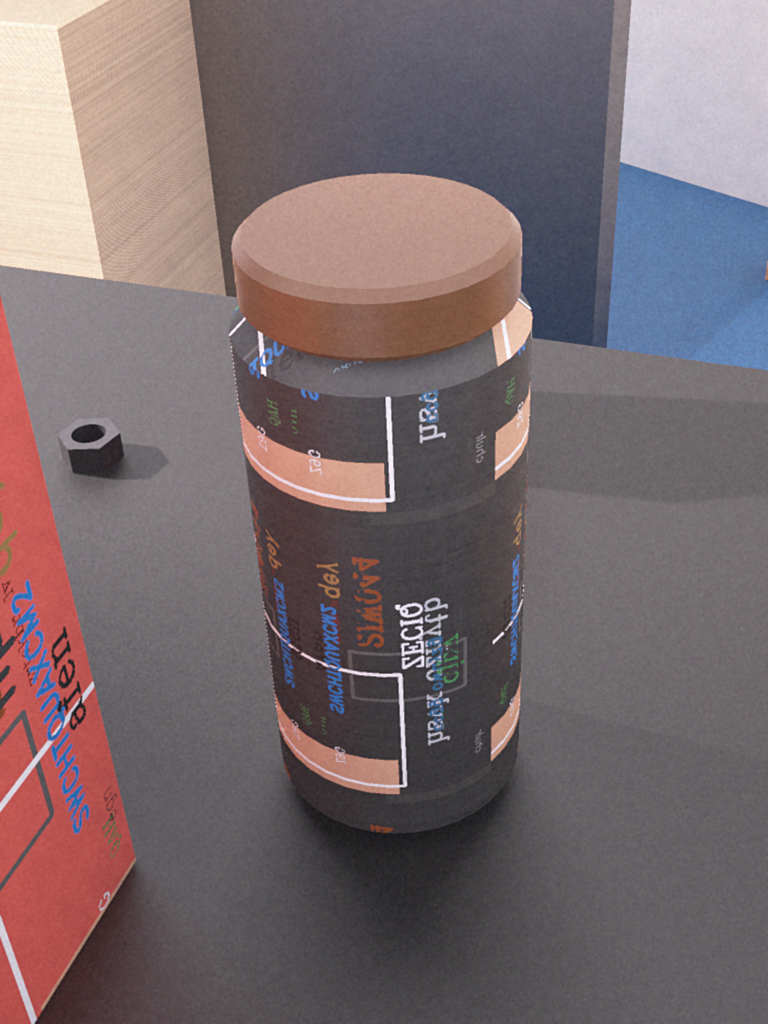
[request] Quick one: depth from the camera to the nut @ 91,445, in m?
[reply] 0.45
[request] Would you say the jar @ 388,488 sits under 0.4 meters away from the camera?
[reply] yes
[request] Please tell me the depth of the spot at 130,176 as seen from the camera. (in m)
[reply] 1.80
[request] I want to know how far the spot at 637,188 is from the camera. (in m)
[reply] 2.92
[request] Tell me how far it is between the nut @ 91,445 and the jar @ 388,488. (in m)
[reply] 0.22
